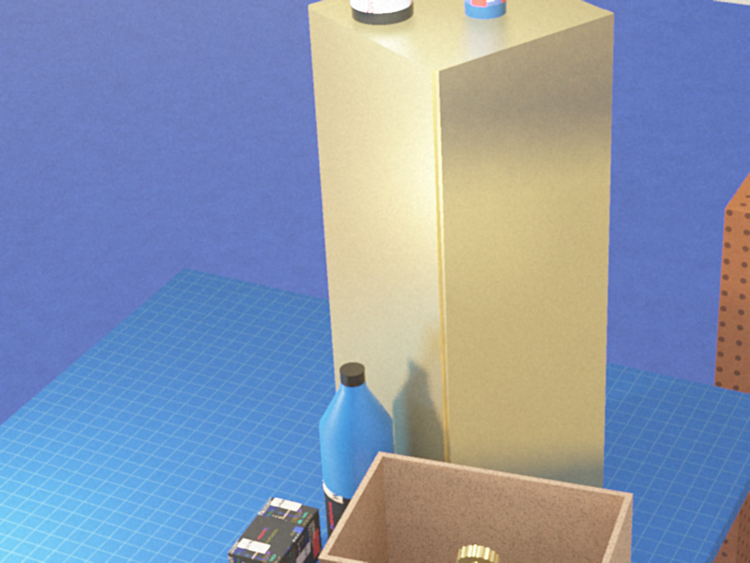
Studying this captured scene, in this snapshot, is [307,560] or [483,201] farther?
[307,560]

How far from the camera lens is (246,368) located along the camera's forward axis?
8.439 feet

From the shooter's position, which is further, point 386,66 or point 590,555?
point 590,555

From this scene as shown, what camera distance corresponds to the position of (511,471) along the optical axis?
2.070 meters

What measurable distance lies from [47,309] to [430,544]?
268.9cm

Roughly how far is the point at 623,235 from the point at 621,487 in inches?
98.95

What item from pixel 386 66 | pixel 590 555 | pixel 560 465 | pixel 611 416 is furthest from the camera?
pixel 611 416

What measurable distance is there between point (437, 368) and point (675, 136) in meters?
3.462

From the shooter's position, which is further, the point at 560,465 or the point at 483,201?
the point at 560,465

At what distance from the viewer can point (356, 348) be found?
6.885 ft

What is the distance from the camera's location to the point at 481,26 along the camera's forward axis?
1849mm

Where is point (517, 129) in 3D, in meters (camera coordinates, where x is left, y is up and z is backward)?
(-0.155, 0.164, -1.849)

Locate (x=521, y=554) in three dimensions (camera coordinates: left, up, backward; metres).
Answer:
(-0.171, -0.318, -1.989)

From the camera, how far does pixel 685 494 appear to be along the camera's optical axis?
225.4 centimetres

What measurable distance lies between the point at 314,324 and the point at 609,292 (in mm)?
1935

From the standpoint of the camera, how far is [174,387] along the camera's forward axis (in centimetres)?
253.7

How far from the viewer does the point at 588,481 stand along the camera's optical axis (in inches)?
85.25

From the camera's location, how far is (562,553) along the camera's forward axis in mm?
1969

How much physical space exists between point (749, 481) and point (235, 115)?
3.494 m

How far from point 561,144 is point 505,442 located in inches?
14.91

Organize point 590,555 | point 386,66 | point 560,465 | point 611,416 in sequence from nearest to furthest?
point 386,66 < point 590,555 < point 560,465 < point 611,416

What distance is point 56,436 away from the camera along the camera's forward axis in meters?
2.441

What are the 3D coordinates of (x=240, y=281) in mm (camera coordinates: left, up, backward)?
(221, -1, -2798)
